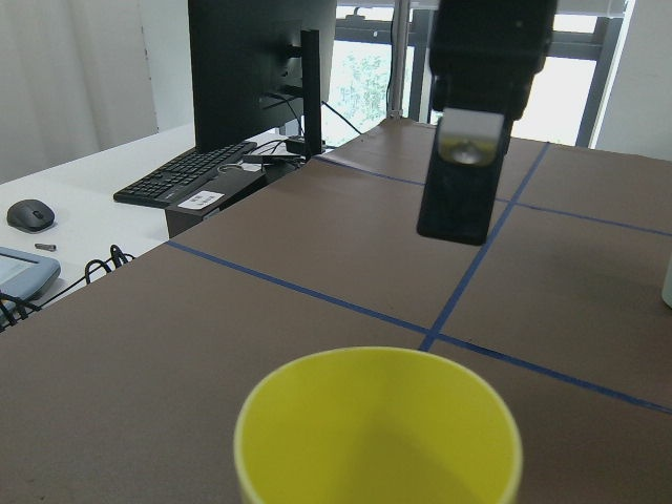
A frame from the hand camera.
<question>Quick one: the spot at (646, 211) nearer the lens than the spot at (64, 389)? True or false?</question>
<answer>false</answer>
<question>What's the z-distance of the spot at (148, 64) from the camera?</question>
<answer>~77.6 inches</answer>
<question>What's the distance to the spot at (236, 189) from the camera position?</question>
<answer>~36.7 inches</answer>
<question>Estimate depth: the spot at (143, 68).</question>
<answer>~78.2 inches</answer>
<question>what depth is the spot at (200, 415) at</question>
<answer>~16.7 inches</answer>
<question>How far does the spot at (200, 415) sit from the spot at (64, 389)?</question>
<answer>~5.3 inches</answer>
